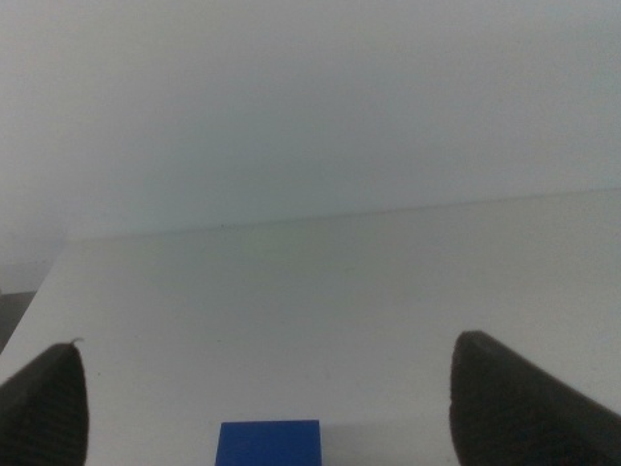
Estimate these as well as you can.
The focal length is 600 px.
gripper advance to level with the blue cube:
13.5 centimetres
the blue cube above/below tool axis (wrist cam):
13.1 centimetres down
